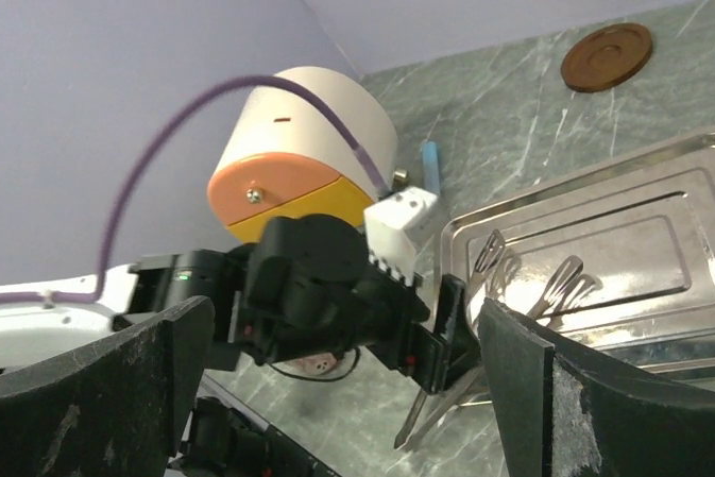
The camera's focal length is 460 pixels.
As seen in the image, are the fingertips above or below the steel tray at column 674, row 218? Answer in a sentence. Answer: The fingertips appear below the steel tray at column 674, row 218 in the image.
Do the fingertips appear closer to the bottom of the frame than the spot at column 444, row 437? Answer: No.
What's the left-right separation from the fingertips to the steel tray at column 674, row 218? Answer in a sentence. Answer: I'd say 31.6 centimetres right.
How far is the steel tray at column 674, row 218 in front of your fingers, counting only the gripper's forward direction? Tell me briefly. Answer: 24.0 centimetres more.
